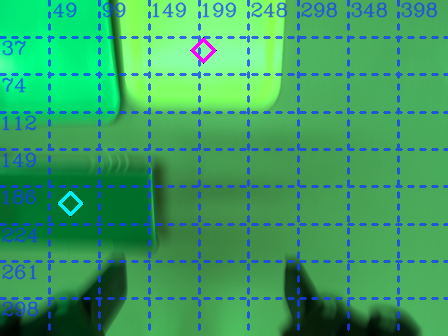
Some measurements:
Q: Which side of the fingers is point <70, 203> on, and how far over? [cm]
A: left by 26.0 cm
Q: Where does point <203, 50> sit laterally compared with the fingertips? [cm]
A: left by 2.5 cm
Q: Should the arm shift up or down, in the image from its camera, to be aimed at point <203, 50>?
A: up
